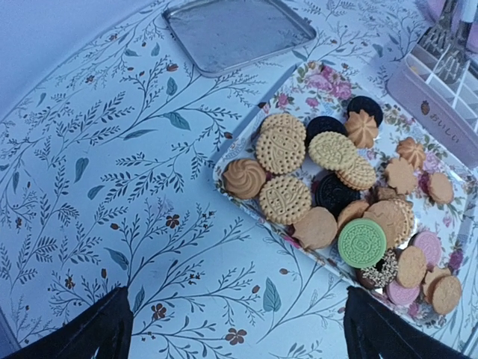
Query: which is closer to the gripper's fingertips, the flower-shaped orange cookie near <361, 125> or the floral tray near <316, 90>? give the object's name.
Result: the flower-shaped orange cookie
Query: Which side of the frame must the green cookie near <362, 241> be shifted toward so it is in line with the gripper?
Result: left
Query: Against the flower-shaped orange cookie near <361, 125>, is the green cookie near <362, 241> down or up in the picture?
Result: down
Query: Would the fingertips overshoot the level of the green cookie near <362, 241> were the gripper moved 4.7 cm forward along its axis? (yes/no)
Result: no
